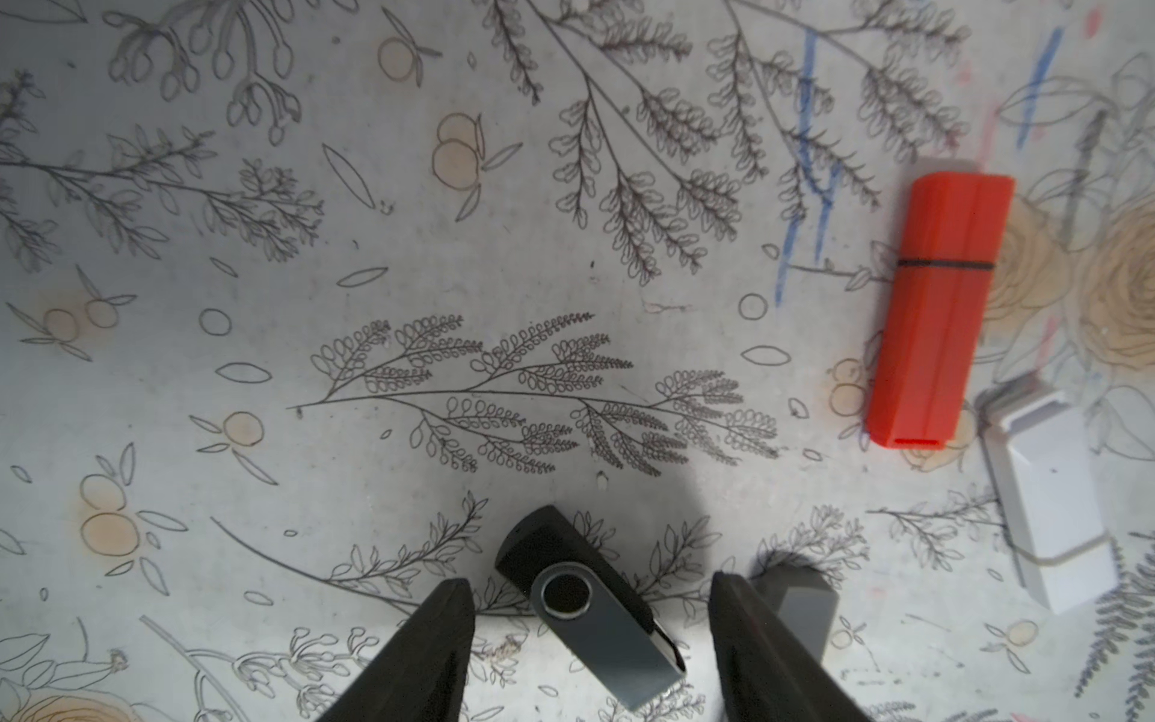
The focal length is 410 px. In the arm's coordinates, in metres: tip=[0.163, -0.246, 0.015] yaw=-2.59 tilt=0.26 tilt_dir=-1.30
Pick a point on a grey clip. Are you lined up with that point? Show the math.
Grey clip: at (586, 618)
Spot straight below the gripper: (579, 588)
Gap right in the image ≈ 0.002 m
Gap up in the image ≈ -0.003 m
Image right, in the arm's axes = (cos(yaw), sin(yaw)) = (cos(-2.59), sin(-2.59)) = (-0.852, -0.524)
Image up, in the arm's axes = (-sin(yaw), cos(yaw)) = (0.524, -0.852)
Move = gap right × image right + gap up × image up = 0.002 × (-0.852, -0.524) + (-0.003) × (0.524, -0.852) = (-0.003, 0.002) m
Target = tip + move = (0.163, -0.246) + (-0.003, 0.002) = (0.160, -0.244) m
Length of the move = √((-0.003)² + 0.002²) = 0.004 m
Lined up (within 0.02 m)? 0.004 < 0.02, so yes
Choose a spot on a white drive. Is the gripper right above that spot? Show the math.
White drive: at (1049, 499)
Spot straight below the gripper: (579, 588)
Gap right in the image ≈ 0.110 m
Gap up in the image ≈ 0.019 m
Image right, in the arm's axes = (cos(yaw), sin(yaw)) = (cos(-2.59), sin(-2.59)) = (-0.852, -0.524)
Image up, in the arm's axes = (-sin(yaw), cos(yaw)) = (0.524, -0.852)
Move = gap right × image right + gap up × image up = 0.110 × (-0.852, -0.524) + 0.019 × (0.524, -0.852) = (-0.084, -0.074) m
Target = tip + move = (0.163, -0.246) + (-0.084, -0.074) = (0.079, -0.320) m
Length of the move = √((-0.084)² + (-0.074)²) = 0.112 m
Lined up (within 0.02 m)? 0.112 ≥ 0.02, so no
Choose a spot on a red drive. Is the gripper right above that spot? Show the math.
Red drive: at (936, 311)
Spot straight below the gripper: (579, 588)
Gap right in the image ≈ 0.075 m
Gap up in the image ≈ 0.061 m
Image right, in the arm's axes = (cos(yaw), sin(yaw)) = (cos(-2.59), sin(-2.59)) = (-0.852, -0.524)
Image up, in the arm's axes = (-sin(yaw), cos(yaw)) = (0.524, -0.852)
Move = gap right × image right + gap up × image up = 0.075 × (-0.852, -0.524) + 0.061 × (0.524, -0.852) = (-0.032, -0.091) m
Target = tip + move = (0.163, -0.246) + (-0.032, -0.091) = (0.131, -0.337) m
Length of the move = √((-0.032)² + (-0.091)²) = 0.096 m
Lined up (within 0.02 m)? 0.096 ≥ 0.02, so no
